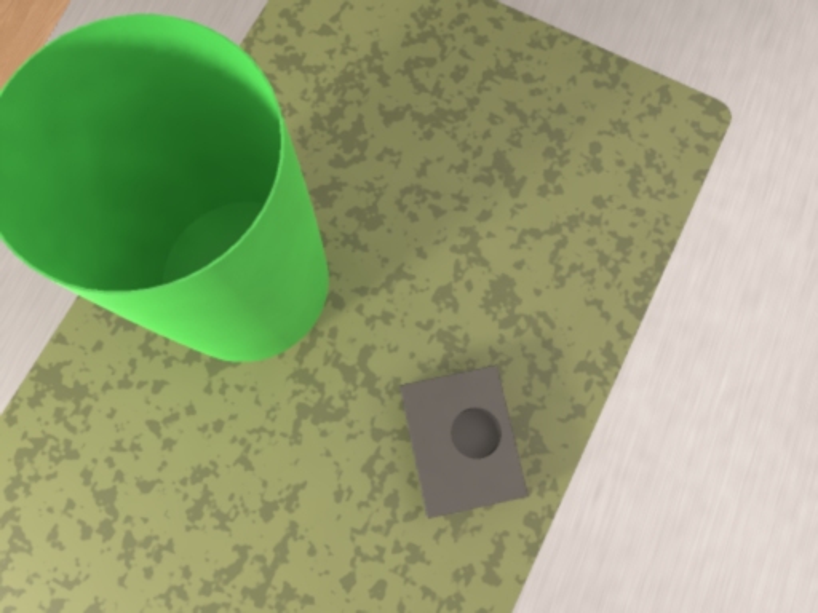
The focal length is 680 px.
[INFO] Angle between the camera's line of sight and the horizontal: 77 deg
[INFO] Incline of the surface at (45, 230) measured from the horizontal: 90 deg
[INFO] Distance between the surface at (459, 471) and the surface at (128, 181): 228 mm
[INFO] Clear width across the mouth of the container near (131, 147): 105 mm
